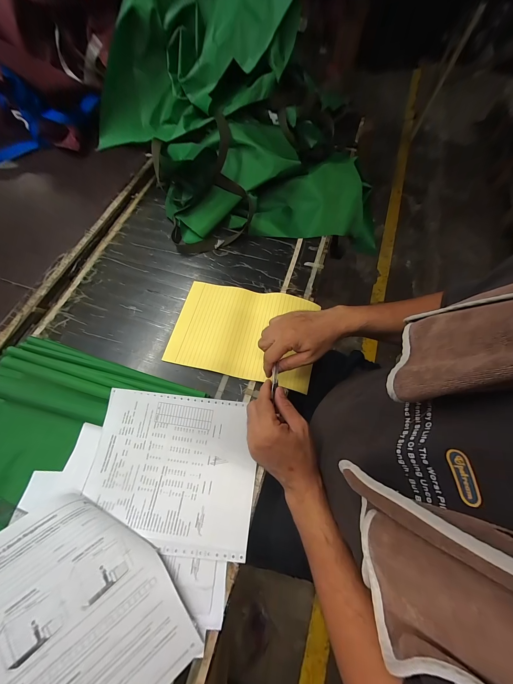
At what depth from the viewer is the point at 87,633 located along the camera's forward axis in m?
0.308

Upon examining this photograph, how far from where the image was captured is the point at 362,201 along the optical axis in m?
0.729

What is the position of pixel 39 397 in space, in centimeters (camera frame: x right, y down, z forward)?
(-42.0, 10.7, 46.8)

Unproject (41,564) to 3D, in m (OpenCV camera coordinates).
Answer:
(-0.286, 0.295, 0.322)

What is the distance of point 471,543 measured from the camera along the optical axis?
0.139m

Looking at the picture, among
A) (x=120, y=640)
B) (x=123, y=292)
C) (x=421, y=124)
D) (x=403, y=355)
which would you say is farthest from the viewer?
(x=421, y=124)

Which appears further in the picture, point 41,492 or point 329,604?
point 41,492

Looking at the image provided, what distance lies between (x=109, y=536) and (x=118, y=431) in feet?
0.497

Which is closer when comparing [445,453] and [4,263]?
[445,453]

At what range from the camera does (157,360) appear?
0.524 meters

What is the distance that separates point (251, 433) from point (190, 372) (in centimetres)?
22.3

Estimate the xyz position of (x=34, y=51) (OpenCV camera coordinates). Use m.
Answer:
(-0.686, -0.897, 0.749)

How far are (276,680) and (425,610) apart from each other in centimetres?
119.2

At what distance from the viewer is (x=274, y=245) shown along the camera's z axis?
653 mm

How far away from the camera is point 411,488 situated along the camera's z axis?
0.714 ft

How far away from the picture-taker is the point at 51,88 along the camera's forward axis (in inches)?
28.59

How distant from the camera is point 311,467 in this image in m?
0.317

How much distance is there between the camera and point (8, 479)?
1.397 feet

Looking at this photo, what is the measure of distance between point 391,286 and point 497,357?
1.489m

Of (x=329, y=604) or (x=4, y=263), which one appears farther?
(x=4, y=263)

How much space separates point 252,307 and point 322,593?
1.593 feet

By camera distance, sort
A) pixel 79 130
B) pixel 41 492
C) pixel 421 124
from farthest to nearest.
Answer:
pixel 421 124
pixel 79 130
pixel 41 492

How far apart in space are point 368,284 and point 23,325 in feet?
5.257
